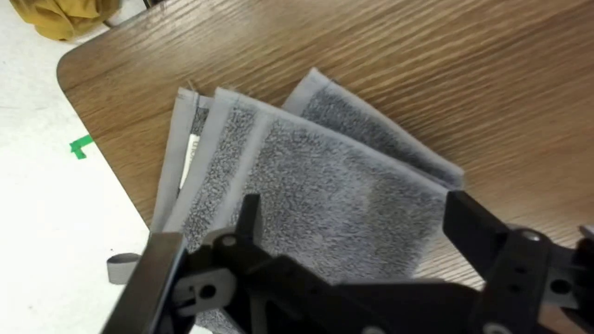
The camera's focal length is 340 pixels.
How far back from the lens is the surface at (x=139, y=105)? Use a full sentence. The surface at (x=139, y=105) lies at roughly 9.4 in from the camera.
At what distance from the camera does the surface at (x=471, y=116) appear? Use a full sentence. The camera's distance to the surface at (x=471, y=116) comes out to 10.0 in.
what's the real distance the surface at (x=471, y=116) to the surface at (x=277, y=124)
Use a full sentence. Measured in 3D, the distance from the surface at (x=471, y=116) to the surface at (x=277, y=124) is 5.7 in.
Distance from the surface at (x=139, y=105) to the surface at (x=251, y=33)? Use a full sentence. Taking depth into account, the surface at (x=251, y=33) and the surface at (x=139, y=105) are 3.7 in apart.
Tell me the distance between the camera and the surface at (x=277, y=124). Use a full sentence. The surface at (x=277, y=124) appears at a camera distance of 9.2 in.
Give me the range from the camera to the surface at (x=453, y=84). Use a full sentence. The photo places the surface at (x=453, y=84) at a depth of 9.7 in.
